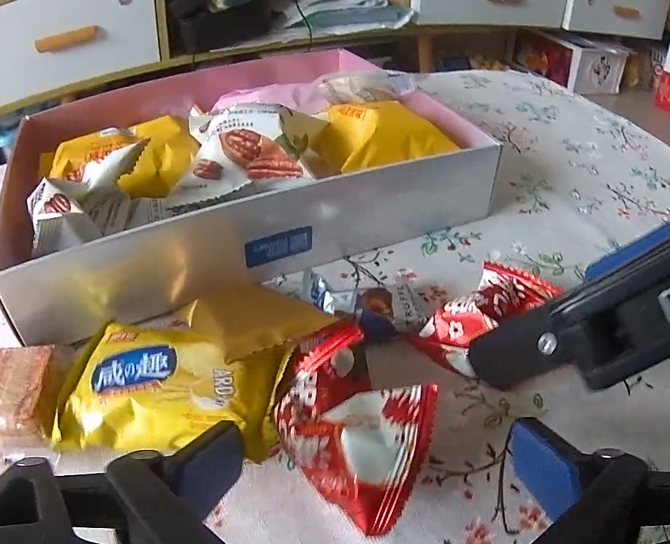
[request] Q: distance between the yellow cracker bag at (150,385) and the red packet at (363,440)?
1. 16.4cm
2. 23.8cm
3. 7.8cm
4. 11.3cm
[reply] 3
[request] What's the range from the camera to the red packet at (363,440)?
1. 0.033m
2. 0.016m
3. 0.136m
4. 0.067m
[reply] 3
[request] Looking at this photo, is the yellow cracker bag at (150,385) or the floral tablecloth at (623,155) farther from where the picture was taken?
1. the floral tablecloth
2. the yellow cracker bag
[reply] 1
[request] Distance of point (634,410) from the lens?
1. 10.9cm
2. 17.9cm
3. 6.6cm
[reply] 2
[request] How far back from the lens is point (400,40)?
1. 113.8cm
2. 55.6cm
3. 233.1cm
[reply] 1
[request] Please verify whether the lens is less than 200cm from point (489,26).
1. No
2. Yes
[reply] 2
